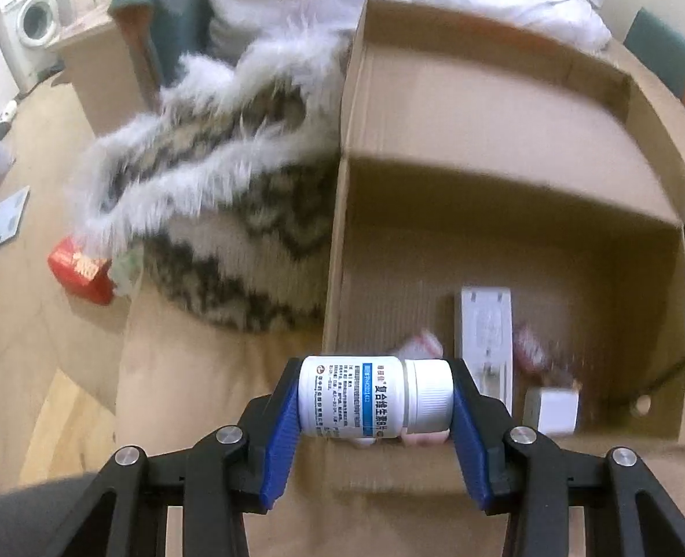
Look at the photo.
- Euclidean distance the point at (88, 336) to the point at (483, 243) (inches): 36.0
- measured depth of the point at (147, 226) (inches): 9.7
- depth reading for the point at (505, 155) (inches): 7.9
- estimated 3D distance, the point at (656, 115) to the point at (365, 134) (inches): 11.6
